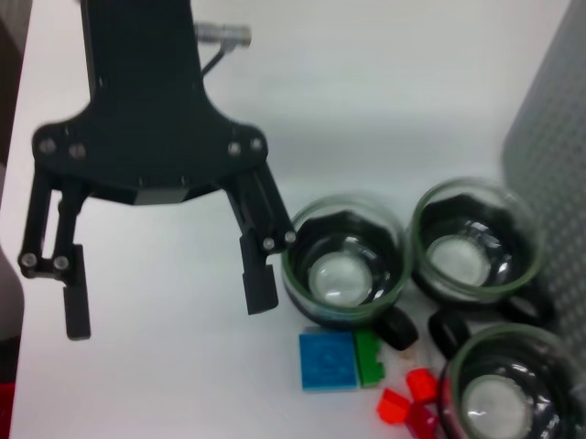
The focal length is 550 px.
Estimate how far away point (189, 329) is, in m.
0.344
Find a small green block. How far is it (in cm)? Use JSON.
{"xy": [367, 342], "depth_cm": 32.8}
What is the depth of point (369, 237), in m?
0.349
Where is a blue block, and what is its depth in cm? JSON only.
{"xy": [328, 358], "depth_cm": 32.6}
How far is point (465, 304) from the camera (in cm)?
32.9
